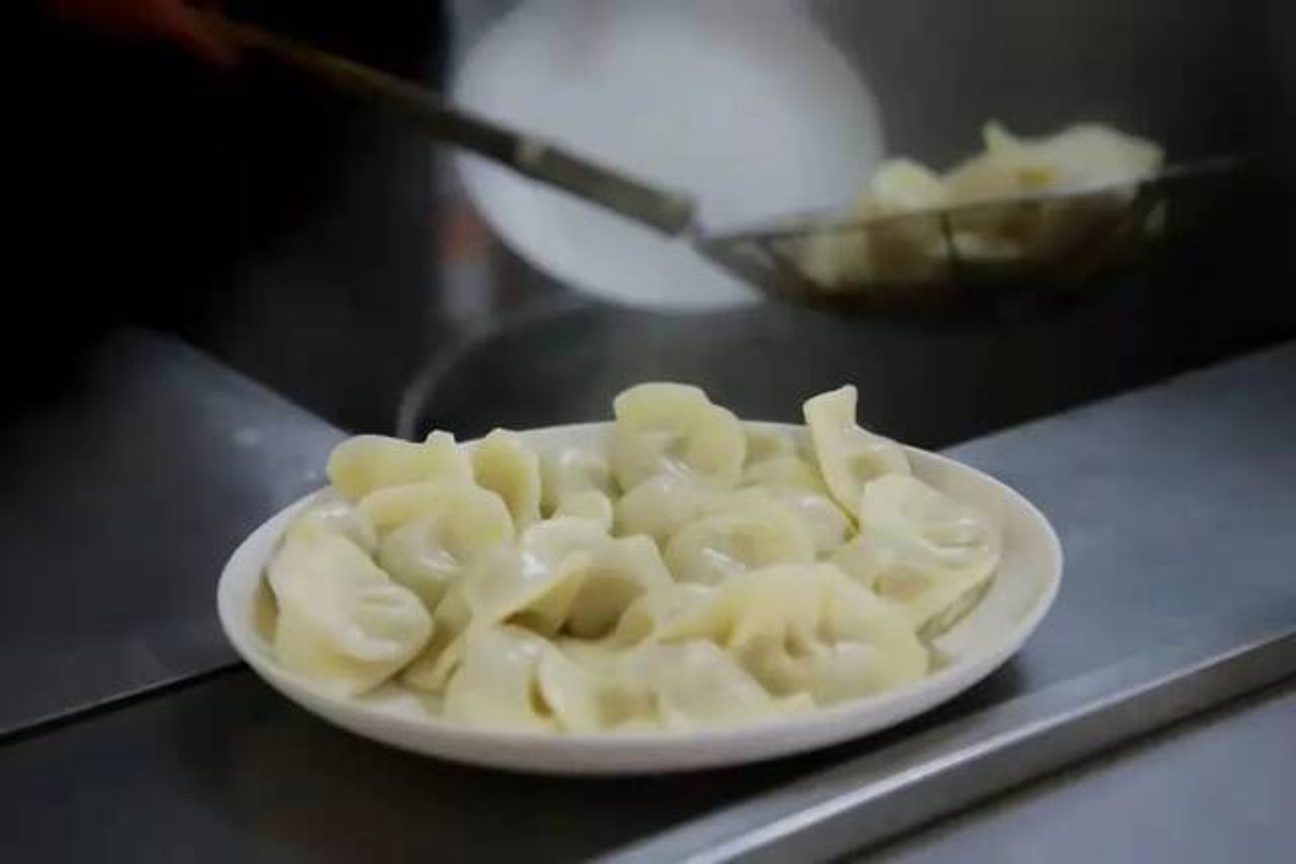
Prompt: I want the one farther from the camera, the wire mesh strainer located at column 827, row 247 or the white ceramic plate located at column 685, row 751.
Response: The wire mesh strainer

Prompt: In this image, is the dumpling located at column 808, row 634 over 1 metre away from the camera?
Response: No

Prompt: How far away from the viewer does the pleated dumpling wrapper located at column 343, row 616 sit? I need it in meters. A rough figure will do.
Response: 0.83 metres

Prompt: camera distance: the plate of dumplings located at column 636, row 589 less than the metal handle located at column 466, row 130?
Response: Yes

